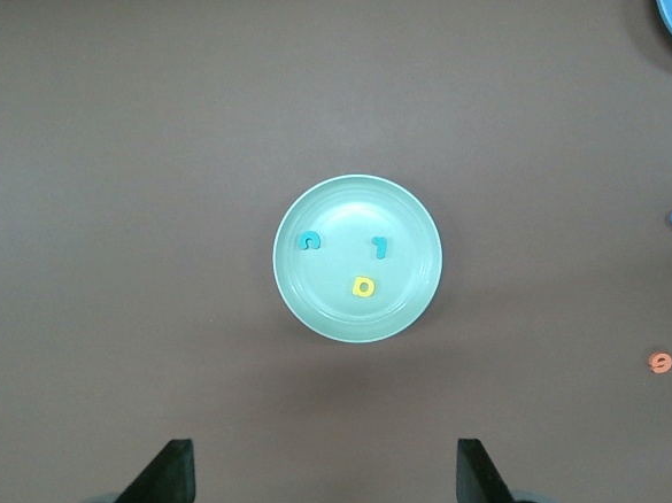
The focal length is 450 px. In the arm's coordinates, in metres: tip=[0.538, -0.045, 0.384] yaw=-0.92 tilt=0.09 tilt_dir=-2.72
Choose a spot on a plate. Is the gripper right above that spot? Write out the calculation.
Plate: at (357, 257)
Going straight down, the gripper lands at: (353, 276)
Offset right in the picture ≈ 0.006 m
Offset up in the picture ≈ 0.022 m
Picture right, in the arm's axes = (cos(yaw), sin(yaw)) = (cos(-0.92), sin(-0.92)) = (0.606, -0.796)
Picture up, in the arm's axes = (-sin(yaw), cos(yaw)) = (0.796, 0.606)
Move = offset right × picture right + offset up × picture up = 0.006 × (0.606, -0.796) + 0.022 × (0.796, 0.606) = (0.021, 0.009) m
Target = tip + move = (0.538, -0.045) + (0.021, 0.009) = (0.559, -0.036) m
Distance to move = √(0.021² + 0.009²) = 0.023 m
Lined up (within 0.02 m)? 0.023 ≥ 0.02, so no
